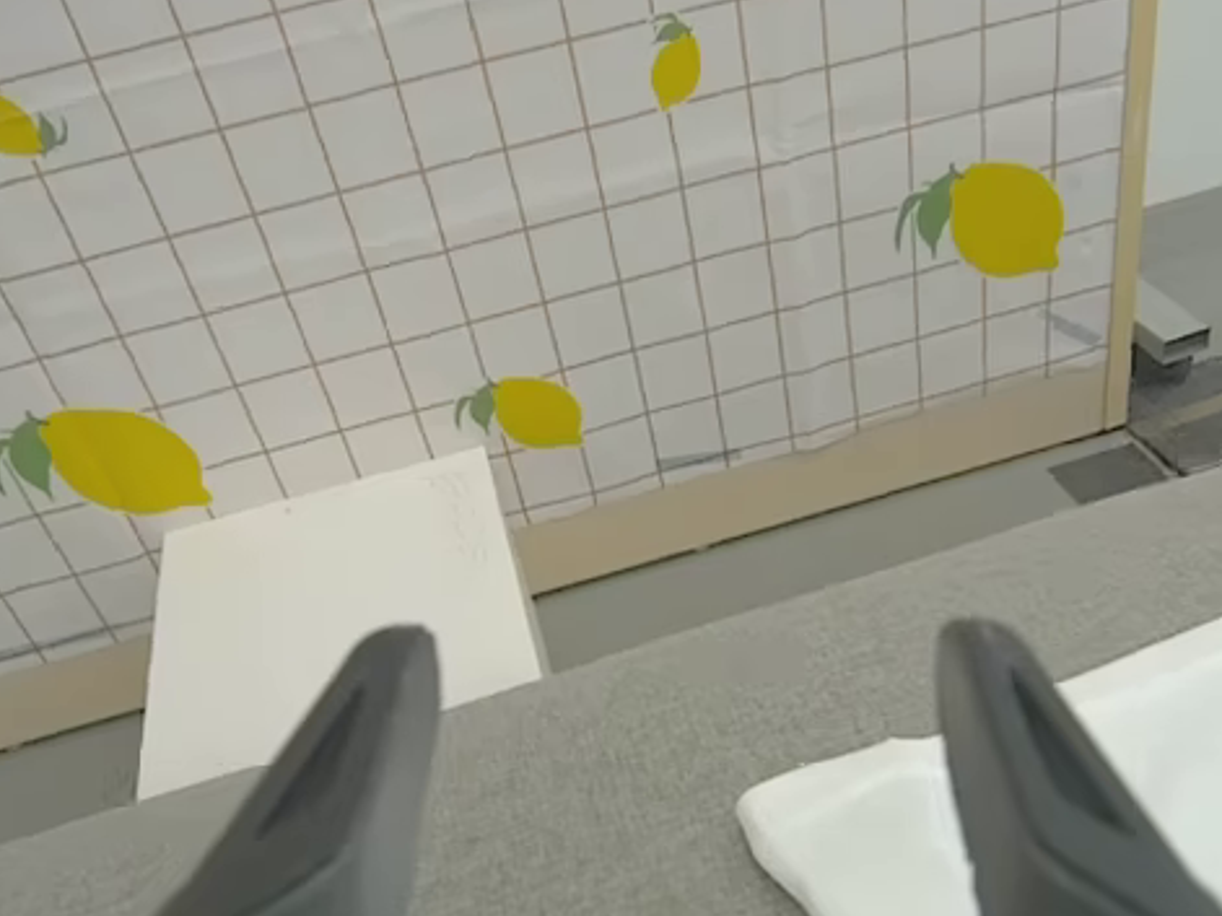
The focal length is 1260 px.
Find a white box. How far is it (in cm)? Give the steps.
Location: (328, 595)
Opposite edges: (151, 667), (514, 557)
Size in the image = sqrt((514 - 151)**2 + (667 - 557)**2) = 379 px
Actual size ~ 21.5 cm
Depth = focal length * actual size / size in the image = 1260 * 21.5 / 379 = 71.5 cm
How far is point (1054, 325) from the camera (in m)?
0.877
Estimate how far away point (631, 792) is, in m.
0.310
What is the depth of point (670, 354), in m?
0.822
